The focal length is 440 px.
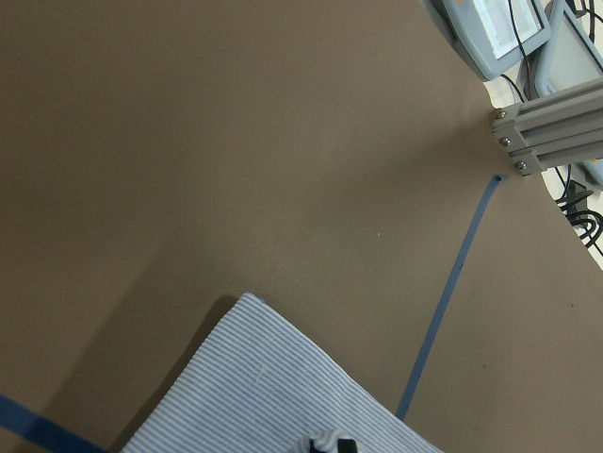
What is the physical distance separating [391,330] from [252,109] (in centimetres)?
18.2

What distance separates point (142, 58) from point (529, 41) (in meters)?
0.61

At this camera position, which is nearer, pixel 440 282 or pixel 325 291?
pixel 325 291

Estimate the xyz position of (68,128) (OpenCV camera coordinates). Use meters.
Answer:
(-0.113, -0.049, 0.213)

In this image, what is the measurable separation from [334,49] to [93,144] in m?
0.18

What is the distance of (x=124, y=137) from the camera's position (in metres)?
0.23

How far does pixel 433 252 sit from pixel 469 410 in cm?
13.1

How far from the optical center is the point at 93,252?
0.21 meters

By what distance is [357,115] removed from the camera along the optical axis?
0.33 meters

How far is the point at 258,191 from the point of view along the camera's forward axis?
0.27 meters

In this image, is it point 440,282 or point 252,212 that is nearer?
point 252,212

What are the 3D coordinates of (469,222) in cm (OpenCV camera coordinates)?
(14.9, -0.6, 39.0)

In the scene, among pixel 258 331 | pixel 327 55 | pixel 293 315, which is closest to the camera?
pixel 258 331

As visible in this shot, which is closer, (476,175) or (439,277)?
(439,277)

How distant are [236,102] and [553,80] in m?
0.61

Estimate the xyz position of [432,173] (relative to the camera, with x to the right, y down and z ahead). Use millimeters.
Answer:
(110, -47, 368)

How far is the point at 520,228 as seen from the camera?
0.44 m

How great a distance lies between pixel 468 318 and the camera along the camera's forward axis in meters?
0.37

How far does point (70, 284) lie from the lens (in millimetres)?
205

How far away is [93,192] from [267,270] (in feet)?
0.34

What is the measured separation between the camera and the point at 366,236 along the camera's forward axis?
317mm

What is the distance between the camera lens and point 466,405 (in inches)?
13.96

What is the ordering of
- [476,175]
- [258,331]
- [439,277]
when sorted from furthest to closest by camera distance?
[476,175] → [439,277] → [258,331]
